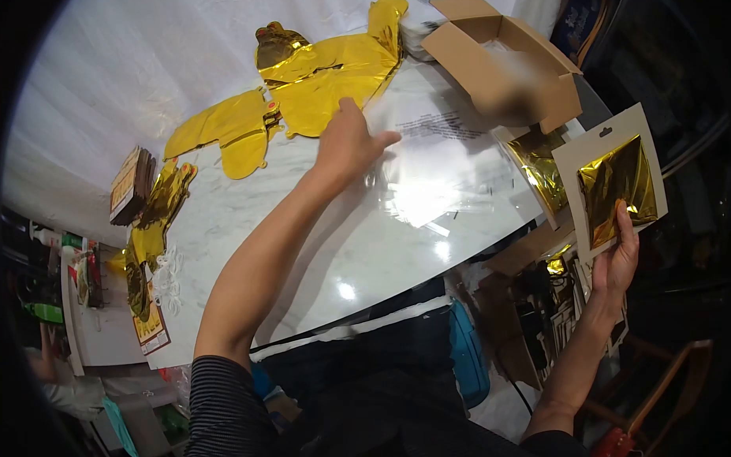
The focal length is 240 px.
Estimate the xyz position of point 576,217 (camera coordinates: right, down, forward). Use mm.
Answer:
(256, -10, 210)

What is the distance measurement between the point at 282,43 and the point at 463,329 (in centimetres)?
86.2

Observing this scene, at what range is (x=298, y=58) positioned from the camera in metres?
0.461

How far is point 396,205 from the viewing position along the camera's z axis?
0.343 metres

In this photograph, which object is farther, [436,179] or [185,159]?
[185,159]

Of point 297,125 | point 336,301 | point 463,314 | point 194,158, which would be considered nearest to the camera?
point 336,301

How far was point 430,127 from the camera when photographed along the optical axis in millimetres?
366

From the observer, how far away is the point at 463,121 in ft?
1.172

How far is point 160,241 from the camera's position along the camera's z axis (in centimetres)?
41.7

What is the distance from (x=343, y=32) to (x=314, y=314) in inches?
25.17

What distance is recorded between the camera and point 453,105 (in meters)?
0.368

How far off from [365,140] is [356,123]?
0.095 feet

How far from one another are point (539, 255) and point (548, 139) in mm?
386

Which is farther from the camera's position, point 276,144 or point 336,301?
point 276,144

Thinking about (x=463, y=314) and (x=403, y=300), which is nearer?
(x=403, y=300)

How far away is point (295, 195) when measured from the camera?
0.838ft

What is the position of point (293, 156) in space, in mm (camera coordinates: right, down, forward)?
(-127, -125, 398)

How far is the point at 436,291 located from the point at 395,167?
282mm

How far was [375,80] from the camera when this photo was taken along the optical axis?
1.334 feet

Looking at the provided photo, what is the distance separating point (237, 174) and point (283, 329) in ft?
0.966

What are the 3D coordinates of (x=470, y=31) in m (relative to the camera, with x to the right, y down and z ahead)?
(0.277, -0.522, 0.441)

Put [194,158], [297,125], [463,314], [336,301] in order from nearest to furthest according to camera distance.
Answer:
[336,301] → [297,125] → [194,158] → [463,314]

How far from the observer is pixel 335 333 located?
485 millimetres
